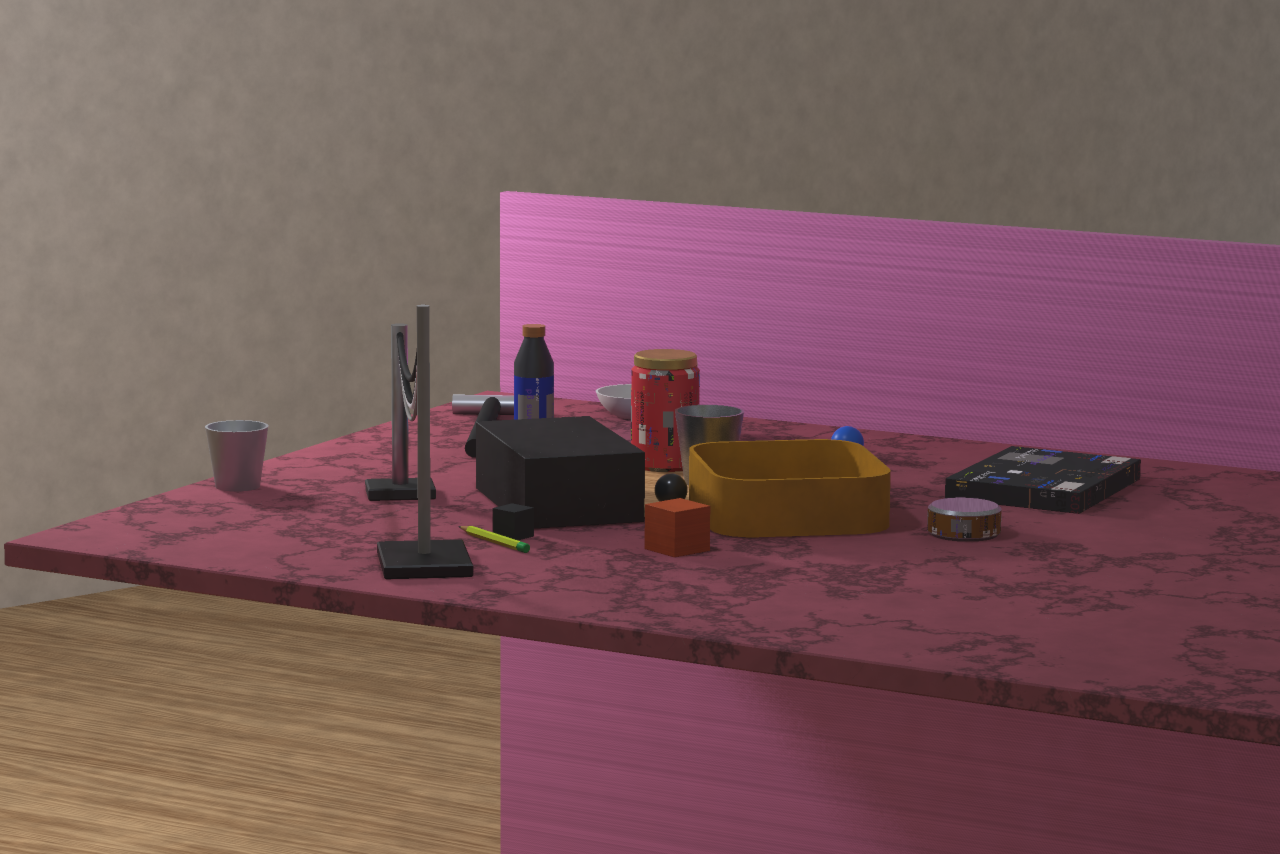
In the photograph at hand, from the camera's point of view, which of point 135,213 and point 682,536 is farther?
point 135,213

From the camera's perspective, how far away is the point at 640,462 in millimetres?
3721

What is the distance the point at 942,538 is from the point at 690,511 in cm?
30.8

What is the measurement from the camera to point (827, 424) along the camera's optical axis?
173.45 inches

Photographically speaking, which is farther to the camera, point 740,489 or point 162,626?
point 162,626

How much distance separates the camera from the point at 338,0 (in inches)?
268.42

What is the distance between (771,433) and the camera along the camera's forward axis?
428.1 centimetres

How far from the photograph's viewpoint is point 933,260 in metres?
4.292

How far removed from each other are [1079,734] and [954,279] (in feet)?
2.098

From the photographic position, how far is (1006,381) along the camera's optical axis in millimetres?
4273

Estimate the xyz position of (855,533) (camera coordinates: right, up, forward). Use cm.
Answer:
(24.9, -12.3, 368.1)

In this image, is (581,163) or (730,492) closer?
(730,492)

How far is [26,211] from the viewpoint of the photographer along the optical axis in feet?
21.099

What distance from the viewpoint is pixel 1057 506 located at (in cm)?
381.7

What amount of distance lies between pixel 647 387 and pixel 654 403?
0.86 inches

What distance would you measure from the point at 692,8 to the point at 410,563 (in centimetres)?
413.5

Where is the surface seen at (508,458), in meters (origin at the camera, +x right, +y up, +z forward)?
(-0.155, -0.037, 3.751)
